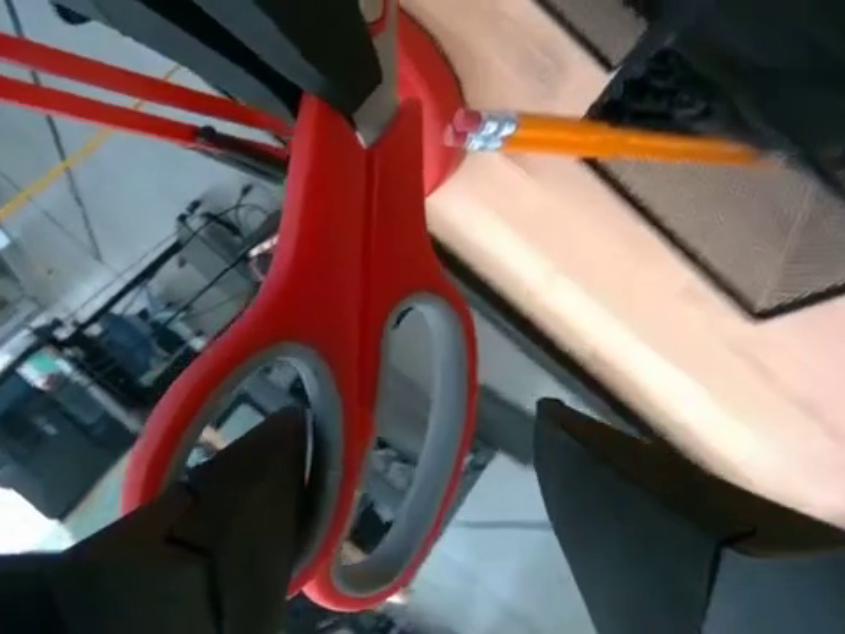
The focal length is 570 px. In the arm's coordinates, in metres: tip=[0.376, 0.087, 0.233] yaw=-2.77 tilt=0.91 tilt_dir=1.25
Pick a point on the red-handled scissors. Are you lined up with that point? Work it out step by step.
Red-handled scissors: at (358, 335)
Spot straight below the gripper: (414, 422)
Offset right in the image ~ -0.014 m
Offset up in the image ~ 0.016 m
Image right, in the arm's axes = (cos(yaw), sin(yaw)) = (cos(-2.77), sin(-2.77)) = (-0.932, -0.363)
Image up, in the arm's axes = (-sin(yaw), cos(yaw)) = (0.363, -0.932)
Move = offset right * image right + offset up * image up = -0.014 * (-0.932, -0.363) + 0.016 * (0.363, -0.932) = (0.019, -0.010) m
New position = tip + move = (0.376, 0.087) + (0.019, -0.010) = (0.395, 0.077) m
Length of the move = sqrt(0.019**2 + (-0.010)**2) = 0.021 m
Lined up (within 0.02 m)? 0.021 >= 0.02, so no
